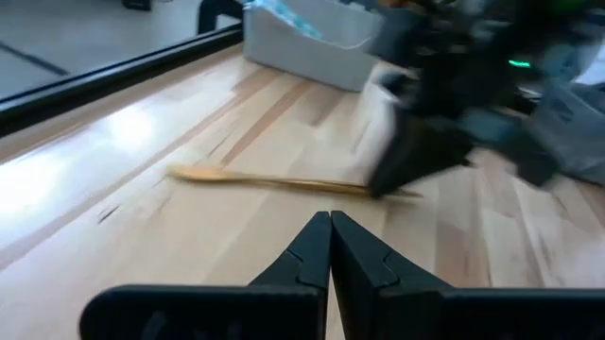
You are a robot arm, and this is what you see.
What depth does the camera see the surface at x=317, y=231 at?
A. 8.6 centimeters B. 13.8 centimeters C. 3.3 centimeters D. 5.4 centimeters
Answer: A.
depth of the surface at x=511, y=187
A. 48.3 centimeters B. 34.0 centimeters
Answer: B.
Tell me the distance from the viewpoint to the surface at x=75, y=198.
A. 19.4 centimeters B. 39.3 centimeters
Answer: A.
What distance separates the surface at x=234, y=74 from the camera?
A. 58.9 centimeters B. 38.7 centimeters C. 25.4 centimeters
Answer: B.
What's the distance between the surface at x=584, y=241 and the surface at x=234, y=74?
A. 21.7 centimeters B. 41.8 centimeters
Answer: B.
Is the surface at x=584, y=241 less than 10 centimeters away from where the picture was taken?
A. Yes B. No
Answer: B.
